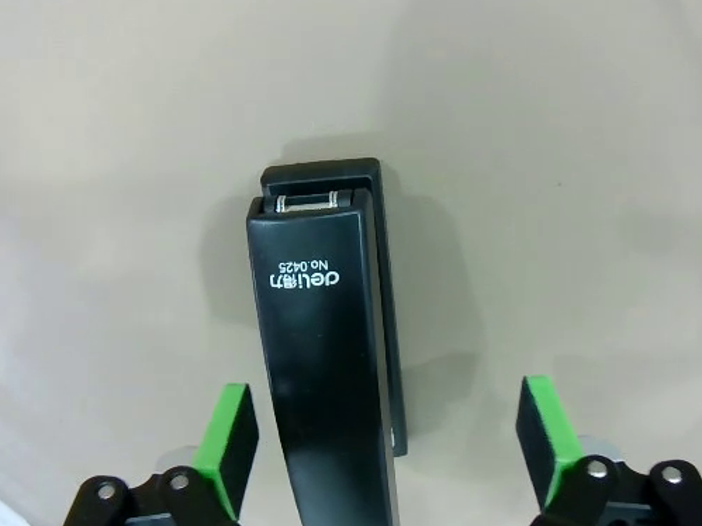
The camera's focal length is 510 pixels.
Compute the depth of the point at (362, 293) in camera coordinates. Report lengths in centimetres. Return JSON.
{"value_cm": 11.1}
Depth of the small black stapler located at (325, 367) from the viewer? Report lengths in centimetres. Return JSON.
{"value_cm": 11.7}
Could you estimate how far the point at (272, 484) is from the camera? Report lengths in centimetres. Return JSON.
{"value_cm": 22.2}
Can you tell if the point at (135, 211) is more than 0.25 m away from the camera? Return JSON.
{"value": false}
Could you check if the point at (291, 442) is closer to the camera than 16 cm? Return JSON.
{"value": true}
